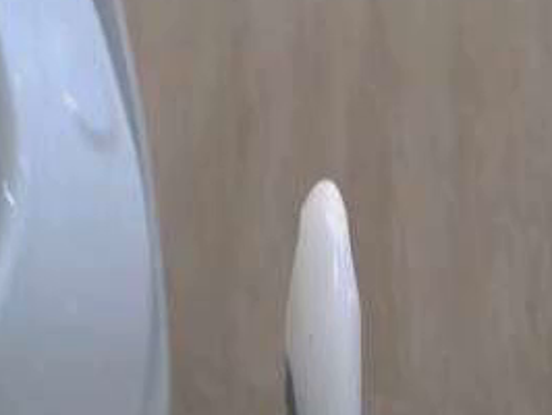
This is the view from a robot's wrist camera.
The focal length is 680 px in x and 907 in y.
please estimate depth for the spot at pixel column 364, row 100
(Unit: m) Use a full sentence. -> Relative to the camera, the spot at pixel column 364, row 100 sits at a depth of 0.603 meters.
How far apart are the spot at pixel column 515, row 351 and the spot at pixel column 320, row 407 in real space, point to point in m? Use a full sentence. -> As the crow flies, the spot at pixel column 515, row 351 to the spot at pixel column 320, row 407 is 0.378 meters.
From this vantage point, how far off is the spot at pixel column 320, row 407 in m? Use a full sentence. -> Measured from the camera, the spot at pixel column 320, row 407 is 0.193 meters away.
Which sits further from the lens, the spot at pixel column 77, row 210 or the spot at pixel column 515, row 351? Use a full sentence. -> In terms of distance to the camera, between the spot at pixel column 515, row 351 and the spot at pixel column 77, row 210 the larger belongs to the spot at pixel column 515, row 351.
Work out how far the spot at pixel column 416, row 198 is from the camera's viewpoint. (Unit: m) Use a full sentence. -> The camera sees the spot at pixel column 416, row 198 at a depth of 0.573 meters.
